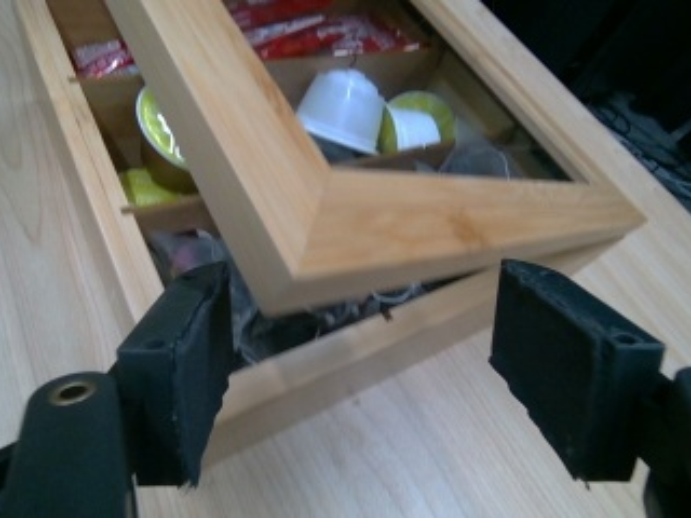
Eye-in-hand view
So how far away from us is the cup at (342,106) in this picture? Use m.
0.229

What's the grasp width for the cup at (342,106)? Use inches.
1.5

